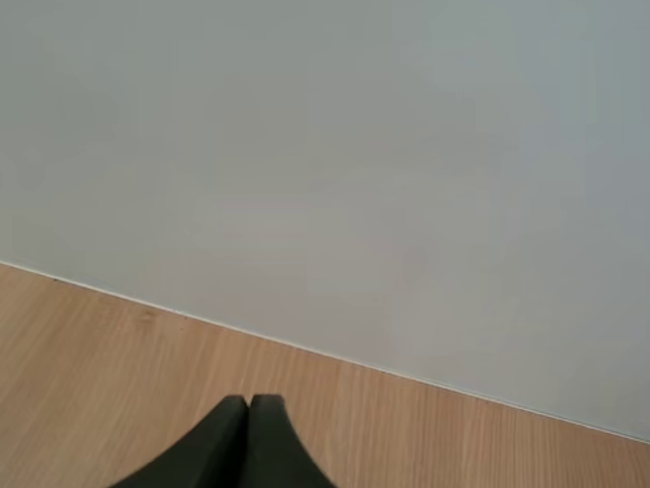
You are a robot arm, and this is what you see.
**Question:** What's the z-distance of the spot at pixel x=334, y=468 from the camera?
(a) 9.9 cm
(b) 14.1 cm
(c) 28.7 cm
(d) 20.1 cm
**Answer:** c

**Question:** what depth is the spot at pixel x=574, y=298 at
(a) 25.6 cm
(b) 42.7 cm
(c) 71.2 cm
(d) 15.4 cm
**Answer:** a

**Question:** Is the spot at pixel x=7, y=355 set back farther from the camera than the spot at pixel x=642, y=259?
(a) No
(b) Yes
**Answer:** b

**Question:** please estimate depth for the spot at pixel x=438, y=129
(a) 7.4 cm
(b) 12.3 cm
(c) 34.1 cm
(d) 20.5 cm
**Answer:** d

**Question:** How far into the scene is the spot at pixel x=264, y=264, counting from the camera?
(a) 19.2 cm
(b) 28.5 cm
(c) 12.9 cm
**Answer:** b

